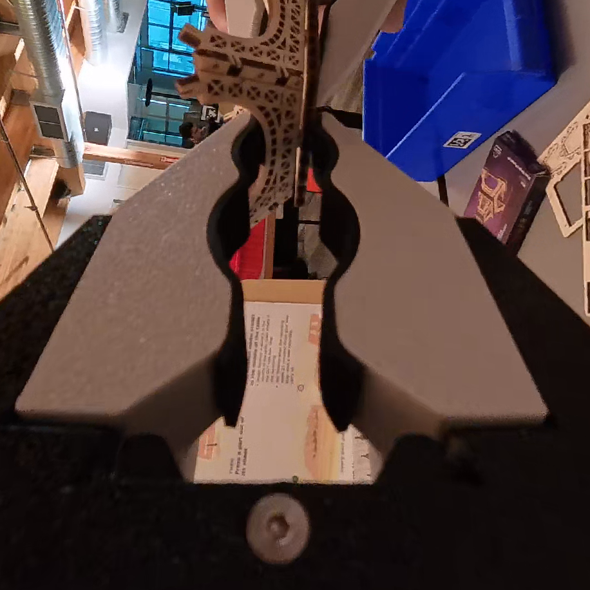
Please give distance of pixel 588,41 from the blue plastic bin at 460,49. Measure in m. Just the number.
0.249
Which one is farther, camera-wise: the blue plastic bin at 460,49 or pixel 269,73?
blue plastic bin at 460,49
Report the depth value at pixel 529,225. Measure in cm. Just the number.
52.0
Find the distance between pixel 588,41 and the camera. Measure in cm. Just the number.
43.8
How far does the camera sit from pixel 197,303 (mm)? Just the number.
81
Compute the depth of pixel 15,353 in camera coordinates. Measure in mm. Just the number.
74
